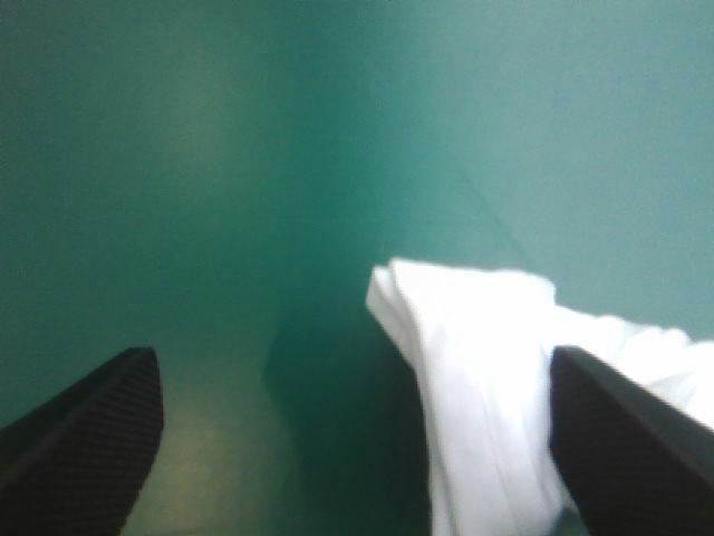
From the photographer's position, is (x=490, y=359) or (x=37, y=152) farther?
(x=37, y=152)

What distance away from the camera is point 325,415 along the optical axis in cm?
15.8

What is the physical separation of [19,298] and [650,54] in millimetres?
207

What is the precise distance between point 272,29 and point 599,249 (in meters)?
0.122

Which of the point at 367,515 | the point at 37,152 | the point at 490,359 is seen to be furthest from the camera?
the point at 37,152

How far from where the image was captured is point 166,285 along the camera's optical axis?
0.172 meters

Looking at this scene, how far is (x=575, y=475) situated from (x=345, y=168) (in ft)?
0.336

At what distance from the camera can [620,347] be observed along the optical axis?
135 millimetres

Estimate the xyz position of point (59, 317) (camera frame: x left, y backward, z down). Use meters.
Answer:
(0.092, -0.176, 0.024)

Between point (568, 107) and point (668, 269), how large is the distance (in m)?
0.053

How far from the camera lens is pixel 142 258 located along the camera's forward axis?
175 mm

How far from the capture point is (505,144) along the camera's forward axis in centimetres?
16.3

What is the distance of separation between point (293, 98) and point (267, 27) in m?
0.027

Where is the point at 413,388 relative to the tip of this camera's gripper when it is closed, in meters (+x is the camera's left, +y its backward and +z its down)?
(-0.016, -0.035, 0.010)

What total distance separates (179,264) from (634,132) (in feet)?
0.460

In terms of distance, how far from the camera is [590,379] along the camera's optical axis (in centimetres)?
10.0

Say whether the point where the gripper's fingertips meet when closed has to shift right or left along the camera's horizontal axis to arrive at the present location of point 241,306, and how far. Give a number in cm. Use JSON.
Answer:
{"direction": "left", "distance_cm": 3.5}

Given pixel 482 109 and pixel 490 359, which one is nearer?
pixel 490 359

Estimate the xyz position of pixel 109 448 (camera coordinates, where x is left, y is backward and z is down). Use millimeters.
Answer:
(42, -97, 36)

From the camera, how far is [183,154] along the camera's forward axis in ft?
0.586

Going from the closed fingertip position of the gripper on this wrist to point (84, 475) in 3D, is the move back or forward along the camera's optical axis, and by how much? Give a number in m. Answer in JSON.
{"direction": "back", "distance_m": 0.031}

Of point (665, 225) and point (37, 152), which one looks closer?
point (665, 225)

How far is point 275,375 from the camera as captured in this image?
0.162m

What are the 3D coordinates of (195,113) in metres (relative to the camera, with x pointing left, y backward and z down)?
(0.051, -0.180, -0.041)

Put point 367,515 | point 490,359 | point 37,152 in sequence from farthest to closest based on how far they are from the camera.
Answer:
point 37,152 > point 367,515 > point 490,359

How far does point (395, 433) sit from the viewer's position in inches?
6.06

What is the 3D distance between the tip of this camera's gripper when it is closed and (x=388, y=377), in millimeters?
38
